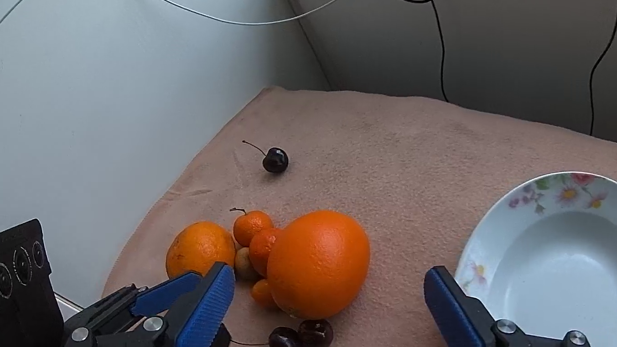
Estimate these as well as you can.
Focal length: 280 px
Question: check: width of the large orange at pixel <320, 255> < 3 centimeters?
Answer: No

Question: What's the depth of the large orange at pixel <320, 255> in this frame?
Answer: Roughly 15.8 centimeters

